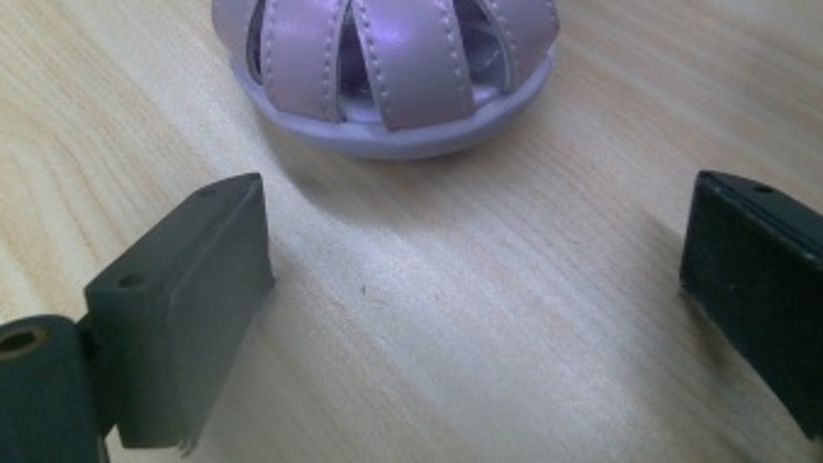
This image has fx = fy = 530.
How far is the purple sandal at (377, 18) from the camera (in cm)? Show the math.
Real span ≈ 5.9 cm
Edges: (215, 18), (556, 18)
Span in pixels = 556 - 215 = 341 px
Distance = focal length × real span / span in pixels = 530 × 5.9 / 341 = 9.2 cm
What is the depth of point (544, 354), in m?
0.096
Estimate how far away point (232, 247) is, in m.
0.077
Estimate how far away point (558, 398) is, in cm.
9.3
